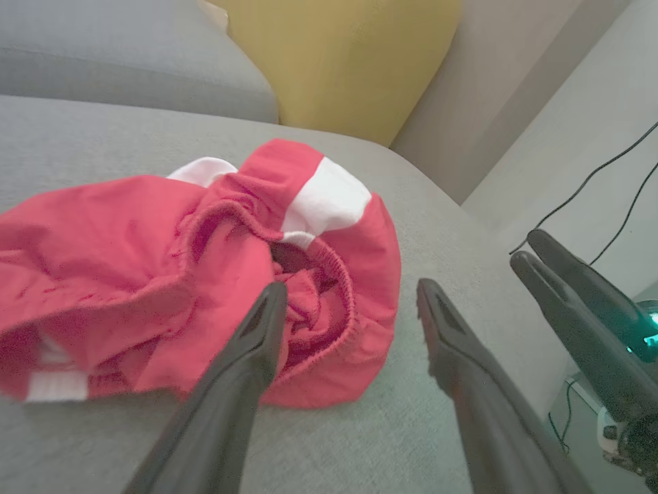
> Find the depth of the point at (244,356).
Depth: 3.0 inches.
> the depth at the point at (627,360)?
5.0 inches, roughly.
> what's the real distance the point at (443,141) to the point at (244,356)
Approximately 33.7 inches.
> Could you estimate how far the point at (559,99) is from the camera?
33.6 inches, roughly.
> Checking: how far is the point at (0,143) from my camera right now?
That's 9.8 inches.
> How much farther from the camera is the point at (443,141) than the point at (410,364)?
I'd say 22.1 inches.
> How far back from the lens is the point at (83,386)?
Roughly 5.6 inches from the viewpoint.
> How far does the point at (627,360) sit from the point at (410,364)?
Approximately 6.1 inches.
